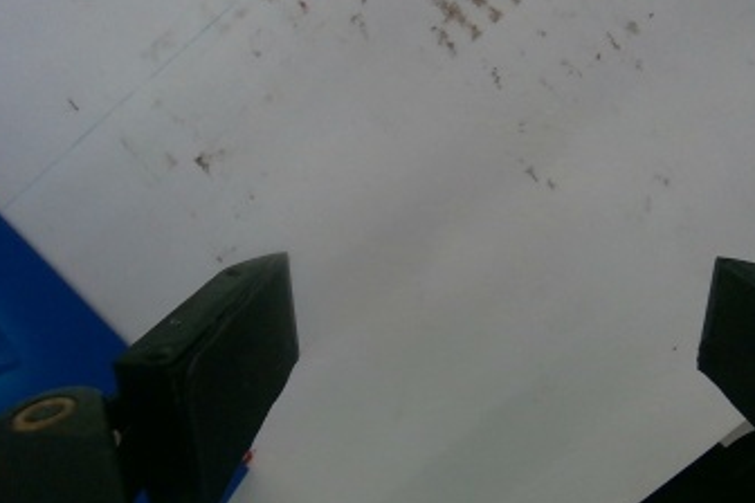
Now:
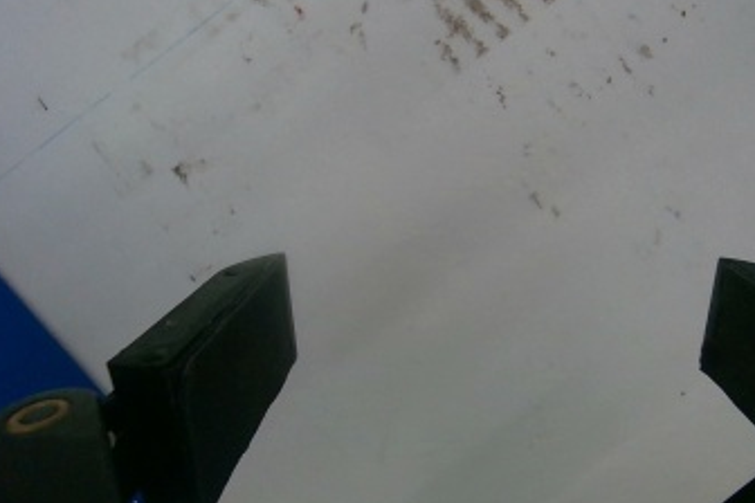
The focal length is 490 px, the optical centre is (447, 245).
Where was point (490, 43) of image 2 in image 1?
[484, 27]
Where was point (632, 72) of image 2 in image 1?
[620, 48]
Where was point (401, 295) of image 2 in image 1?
[409, 267]
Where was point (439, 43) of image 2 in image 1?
[435, 29]
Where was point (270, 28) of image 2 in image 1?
[277, 22]
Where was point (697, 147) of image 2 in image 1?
[685, 117]
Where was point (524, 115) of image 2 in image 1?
[518, 94]
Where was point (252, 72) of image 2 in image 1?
[262, 66]
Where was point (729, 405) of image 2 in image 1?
hidden
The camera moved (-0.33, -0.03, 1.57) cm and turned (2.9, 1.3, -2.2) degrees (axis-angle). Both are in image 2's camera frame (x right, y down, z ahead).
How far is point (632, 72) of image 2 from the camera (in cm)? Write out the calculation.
In image 1: (620, 48)
Lens distortion: small
With the camera's turn undone = (620, 48) rotated by (-2.9, -1.3, 2.2) degrees = (611, 84)
Disparity in x = 611 - 632 = -21 px
Pixels from centre = 611 - 447 = 164 px
Depth = (focal length × move right - pixels from centre × move ahead) / disparity = (490 × (-0.33) - 164 × 1.57) / (-21) = (-161.7 - 257.48) / (-21) = -419.18 / (-21) = 20.0 cm
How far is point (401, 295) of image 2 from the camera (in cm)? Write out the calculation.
In image 1: (409, 267)
Lens distortion: small
With the camera's turn undone = (409, 267) rotated by (-2.9, -1.3, 2.2) degrees = (396, 290)
Disparity in x = 396 - 401 = -5 px, too small to triangulate
Depth by eye ≈ 20.3 cm
